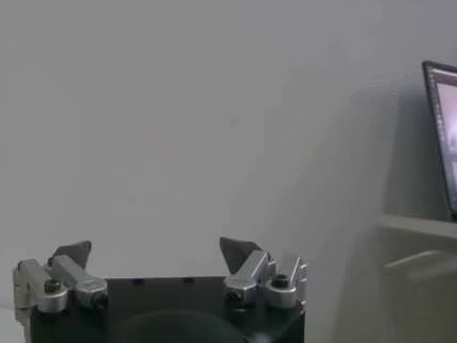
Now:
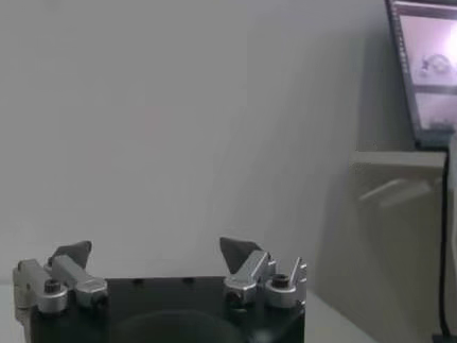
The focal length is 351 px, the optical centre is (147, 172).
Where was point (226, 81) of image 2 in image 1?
[255, 125]
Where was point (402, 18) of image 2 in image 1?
[440, 86]
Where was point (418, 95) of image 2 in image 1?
[455, 164]
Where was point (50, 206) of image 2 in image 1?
[58, 229]
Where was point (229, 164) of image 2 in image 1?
[250, 210]
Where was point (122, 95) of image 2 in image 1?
[149, 125]
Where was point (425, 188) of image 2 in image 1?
out of view
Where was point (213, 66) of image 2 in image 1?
[244, 109]
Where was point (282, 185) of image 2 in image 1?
[303, 240]
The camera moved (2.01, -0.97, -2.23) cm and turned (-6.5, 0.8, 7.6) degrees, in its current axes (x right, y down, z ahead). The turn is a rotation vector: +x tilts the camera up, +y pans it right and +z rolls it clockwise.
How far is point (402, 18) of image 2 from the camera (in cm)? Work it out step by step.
Match in image 1: (440, 86)
Lens distortion: small
With the camera's turn undone = (440, 86) rotated by (6.5, -0.8, -7.6) degrees = (427, 4)
Disparity in x = 427 − 402 = 25 px
Pixels from centre = 427 − 147 = 280 px
Depth = (focal length × move right − pixels from centre × move ahead) ÷ disparity = (351 × 2.01 − 280 × (-2.23)) ÷ 25 = (705.51 − (-624.4)) ÷ 25 = 1329.91 ÷ 25 = 53.2 cm
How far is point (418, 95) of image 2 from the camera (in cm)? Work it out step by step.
Match in image 1: (455, 164)
Lens distortion: small
With the camera's turn undone = (455, 164) rotated by (6.5, -0.8, -7.6) degrees = (445, 84)
Disparity in x = 445 − 418 = 27 px
Pixels from centre = 445 − 147 = 298 px
Depth = (focal length × move right − pixels from centre × move ahead) ÷ disparity = (351 × 2.01 − 298 × (-2.23)) ÷ 27 = (705.51 − (-664.54)) ÷ 27 = 1370.05 ÷ 27 = 50.7 cm
